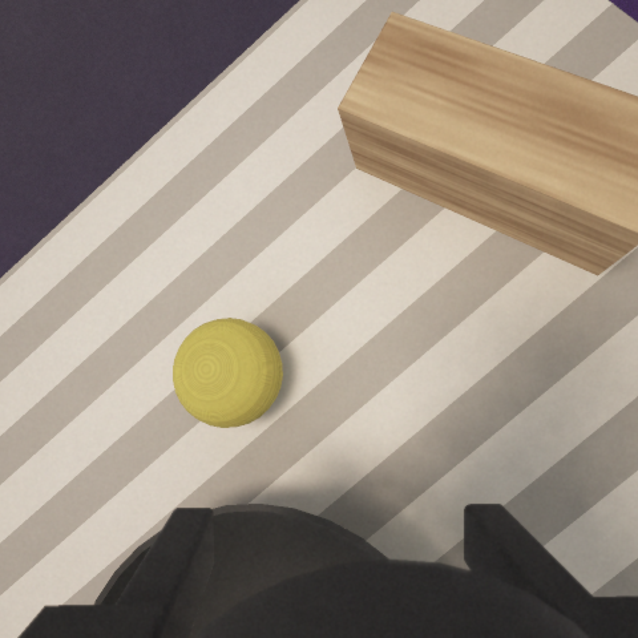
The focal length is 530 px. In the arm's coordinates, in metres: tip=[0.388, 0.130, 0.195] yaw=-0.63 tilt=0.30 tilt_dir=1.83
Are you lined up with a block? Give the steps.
Block: pixel (516, 142)
Where the gripper would land: (382, 472)
Gap right in the image ≈ 0.066 m
Gap up in the image ≈ 0.144 m
Image right, in the arm's axes = (cos(yaw), sin(yaw)) = (cos(-0.63), sin(-0.63)) = (0.808, -0.589)
Image up, in the arm's axes = (-sin(yaw), cos(yaw)) = (0.589, 0.808)
Move = gap right * image right + gap up * image up = 0.066 * (0.808, -0.589) + 0.144 * (0.589, 0.808) = (0.138, 0.077) m
New position = tip + move = (0.388, 0.130) + (0.138, 0.077) = (0.526, 0.207) m
Distance to move = sqrt(0.138^2 + 0.077^2) = 0.158 m
Lined up (within 0.02 m)? 0.158 >= 0.02, so no
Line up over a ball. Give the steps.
Ball: pixel (227, 372)
Where the gripper would land: (382, 472)
Gap right in the image ≈ -0.066 m
Gap up in the image ≈ 0.051 m
Image right, in the arm's axes = (cos(yaw), sin(yaw)) = (cos(-0.63), sin(-0.63)) = (0.808, -0.589)
Image up, in the arm's axes = (-sin(yaw), cos(yaw)) = (0.589, 0.808)
Move = gap right * image right + gap up * image up = -0.066 * (0.808, -0.589) + 0.051 * (0.589, 0.808) = (-0.023, 0.080) m
New position = tip + move = (0.388, 0.130) + (-0.023, 0.080) = (0.365, 0.210) m
Distance to move = sqrt((-0.023)^2 + 0.080^2) = 0.083 m
Lined up before the move (within 0.02 m)? 0.083 >= 0.02, so no
